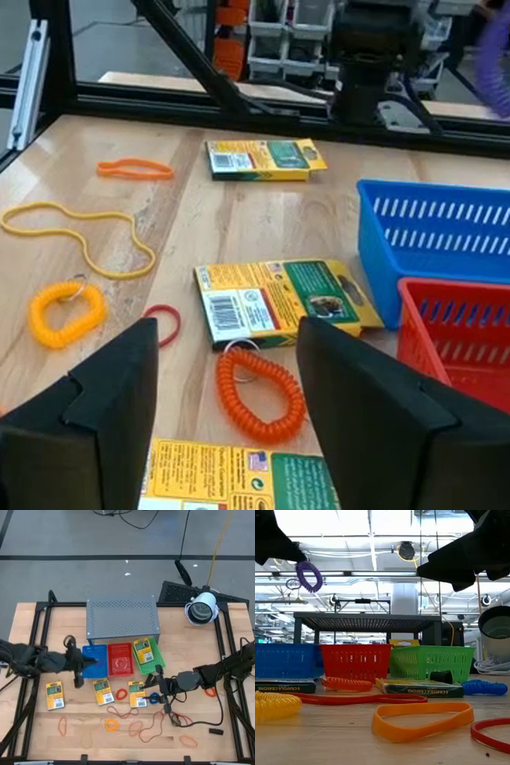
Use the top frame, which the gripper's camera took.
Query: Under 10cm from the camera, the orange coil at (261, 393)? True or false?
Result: False
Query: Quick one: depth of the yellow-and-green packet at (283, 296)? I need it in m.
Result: Roughly 0.315m.
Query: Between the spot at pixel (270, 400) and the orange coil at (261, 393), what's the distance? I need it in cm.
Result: The distance is about 0.7cm.
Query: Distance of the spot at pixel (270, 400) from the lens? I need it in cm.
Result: Roughly 26.1cm.
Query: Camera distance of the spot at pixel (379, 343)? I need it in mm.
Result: It's 308mm away.
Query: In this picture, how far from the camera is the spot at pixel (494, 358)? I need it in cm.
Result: 30.5cm, roughly.
